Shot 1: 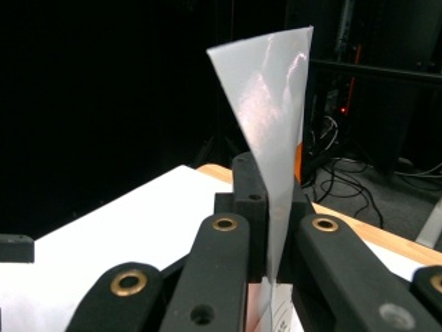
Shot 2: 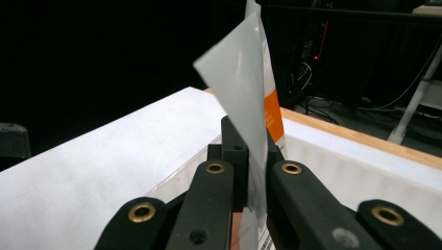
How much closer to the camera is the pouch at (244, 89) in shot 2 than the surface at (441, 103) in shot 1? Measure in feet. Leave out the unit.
4.5
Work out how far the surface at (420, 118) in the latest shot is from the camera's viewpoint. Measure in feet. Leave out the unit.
5.1
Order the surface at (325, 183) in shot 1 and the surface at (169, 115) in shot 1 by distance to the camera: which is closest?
surface at (169, 115) in shot 1
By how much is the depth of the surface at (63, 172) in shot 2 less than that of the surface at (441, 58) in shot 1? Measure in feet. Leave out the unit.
3.8
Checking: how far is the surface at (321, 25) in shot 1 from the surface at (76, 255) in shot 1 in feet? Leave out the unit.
5.1
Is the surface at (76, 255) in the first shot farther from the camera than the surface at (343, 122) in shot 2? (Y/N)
N.
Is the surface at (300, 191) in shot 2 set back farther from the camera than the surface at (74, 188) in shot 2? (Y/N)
N.
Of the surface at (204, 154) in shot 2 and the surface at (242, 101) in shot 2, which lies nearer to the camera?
surface at (242, 101) in shot 2
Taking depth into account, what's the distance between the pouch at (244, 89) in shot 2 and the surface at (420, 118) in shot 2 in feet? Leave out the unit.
6.7
